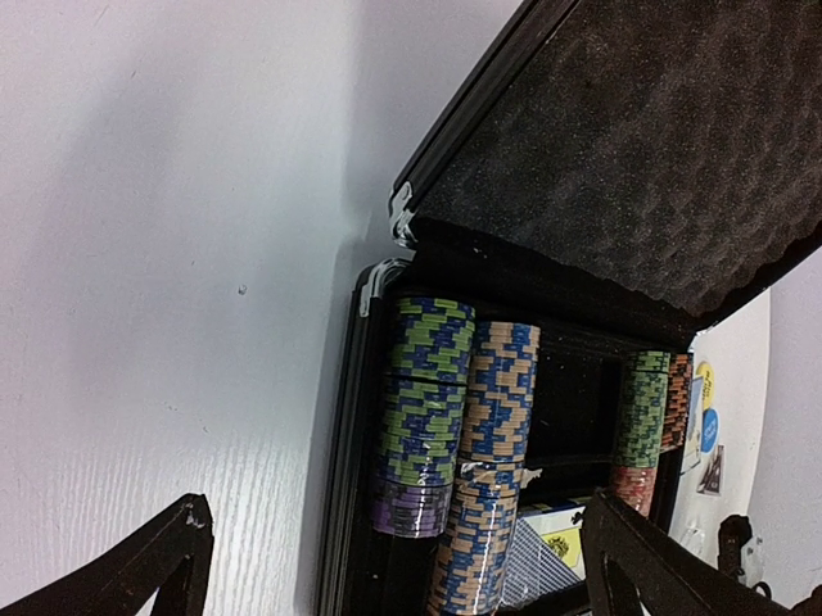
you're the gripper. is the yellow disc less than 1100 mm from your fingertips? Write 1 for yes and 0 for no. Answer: 1
